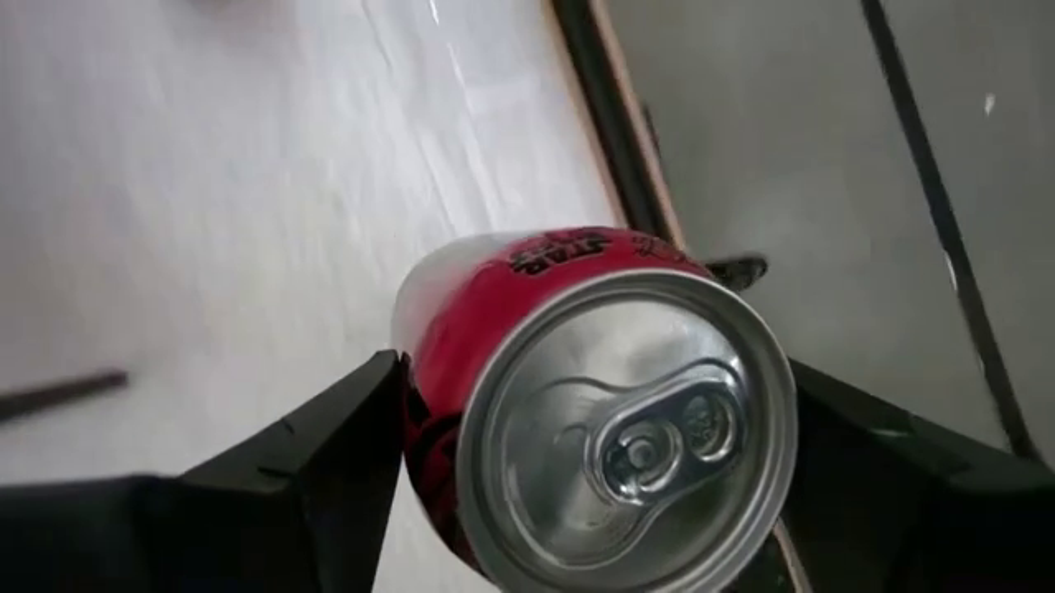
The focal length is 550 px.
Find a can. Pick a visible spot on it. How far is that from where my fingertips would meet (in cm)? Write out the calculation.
Where the fingertips would meet: at (581, 390), depth ≈ 10.9 cm
Can: at (602, 422), depth ≈ 8.4 cm
Ahead = object depth - fingertip depth = 8.4 - 10.9 = -2.5 cm
Right of the fingertips ≈ 0.1 cm
Down from the fingertips ≈ 0.1 cm
Straight-line distance = sqrt(ahead^2 + right^2 + down^2) = sqrt((-2.5)^2 + 0.1^2 + 0.1^2) = 2.5 cm
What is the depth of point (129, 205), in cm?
31.4
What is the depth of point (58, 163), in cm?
30.7
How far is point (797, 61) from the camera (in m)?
1.307
